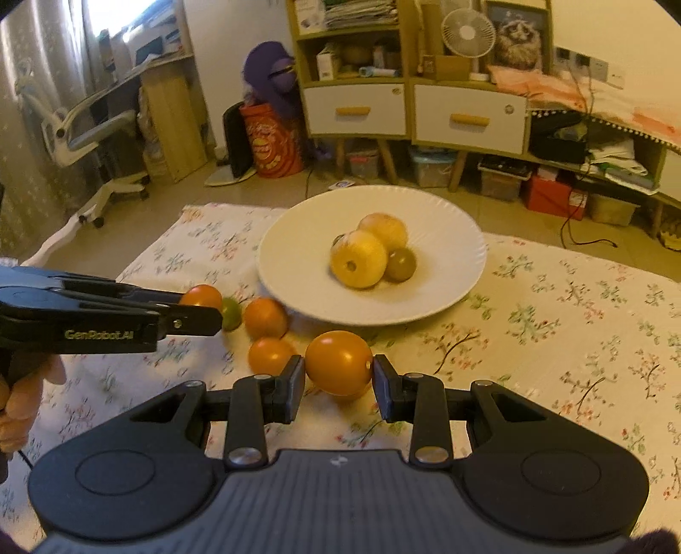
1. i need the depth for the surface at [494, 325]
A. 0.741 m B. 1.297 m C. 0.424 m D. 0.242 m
D
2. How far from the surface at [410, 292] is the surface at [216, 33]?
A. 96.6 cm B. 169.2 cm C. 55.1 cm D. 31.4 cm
B
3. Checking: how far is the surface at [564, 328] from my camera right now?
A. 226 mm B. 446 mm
A
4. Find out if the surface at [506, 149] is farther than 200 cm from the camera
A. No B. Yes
A
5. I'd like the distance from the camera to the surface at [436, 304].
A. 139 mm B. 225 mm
B
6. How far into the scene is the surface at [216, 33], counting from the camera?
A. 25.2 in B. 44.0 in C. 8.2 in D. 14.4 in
B
